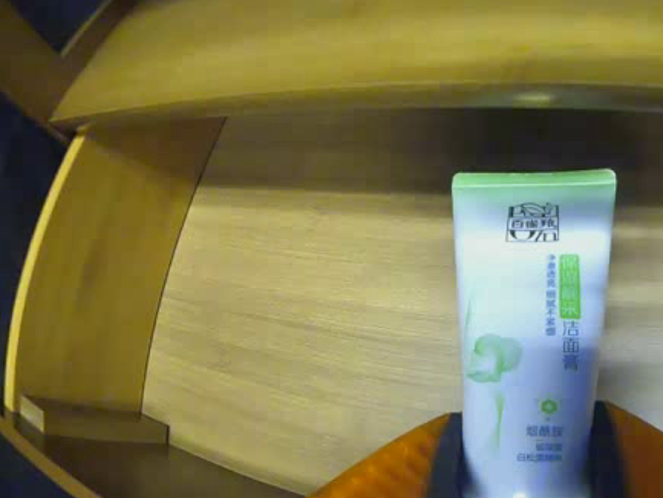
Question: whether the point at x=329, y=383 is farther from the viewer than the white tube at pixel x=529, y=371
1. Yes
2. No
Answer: 1

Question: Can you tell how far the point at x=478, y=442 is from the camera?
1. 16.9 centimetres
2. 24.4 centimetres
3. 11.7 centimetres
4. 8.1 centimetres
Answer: 3

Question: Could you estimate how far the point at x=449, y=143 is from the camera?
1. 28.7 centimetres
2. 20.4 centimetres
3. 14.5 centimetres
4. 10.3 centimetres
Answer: 1

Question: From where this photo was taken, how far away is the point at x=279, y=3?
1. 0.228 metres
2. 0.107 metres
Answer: 1

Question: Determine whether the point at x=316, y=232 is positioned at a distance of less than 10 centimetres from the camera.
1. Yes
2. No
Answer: 2

